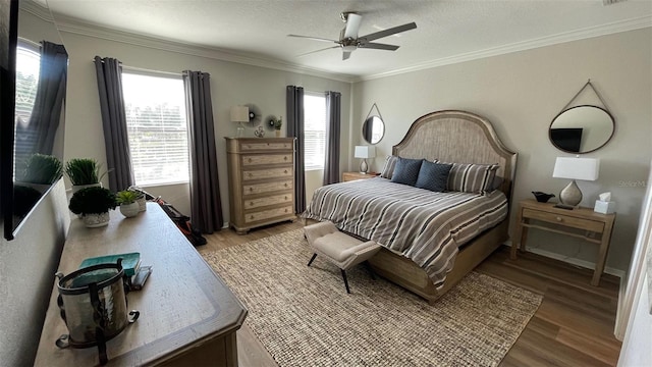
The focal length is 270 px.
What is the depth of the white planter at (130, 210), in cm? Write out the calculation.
Edge pixels: (119, 211), (140, 207)
Real size: about 13.8 cm
Size in pixels = sqrt((140 - 119)^2 + (211 - 207)^2) = 21 px
Depth = focal length * real size / size in pixels = 270 * 13.8 / 21 = 177.4 cm
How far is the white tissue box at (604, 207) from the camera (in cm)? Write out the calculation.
Edge pixels: (594, 206), (614, 208)
Real size: about 20.4 cm
Size in pixels = sqrt((614 - 594)^2 + (208 - 206)^2) = 20 px
Depth = focal length * real size / size in pixels = 270 * 20.4 / 20 = 275.4 cm
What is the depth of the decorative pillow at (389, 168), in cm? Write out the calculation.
Edge pixels: (393, 155), (385, 178)
Real size: about 37.9 cm
Size in pixels = sqrt((393 - 385)^2 + (178 - 155)^2) = 24 px
Depth = focal length * real size / size in pixels = 270 * 37.9 / 24 = 426.4 cm
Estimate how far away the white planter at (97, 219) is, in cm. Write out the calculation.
Edge pixels: (82, 221), (110, 218)
Real size: about 16.4 cm
Size in pixels = sqrt((110 - 82)^2 + (221 - 218)^2) = 28 px
Depth = focal length * real size / size in pixels = 270 * 16.4 / 28 = 158.1 cm
